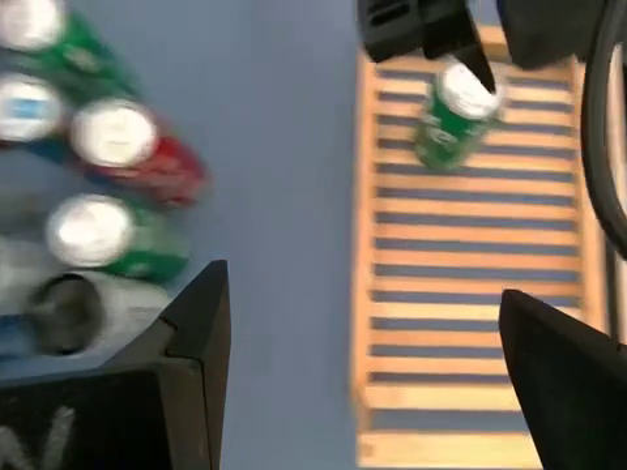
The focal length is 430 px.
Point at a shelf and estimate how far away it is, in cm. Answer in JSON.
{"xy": [473, 287], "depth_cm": 43.4}
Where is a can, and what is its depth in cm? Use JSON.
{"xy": [451, 124], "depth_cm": 34.9}
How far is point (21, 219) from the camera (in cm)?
39.1
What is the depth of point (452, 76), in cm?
32.9
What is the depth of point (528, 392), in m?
0.09
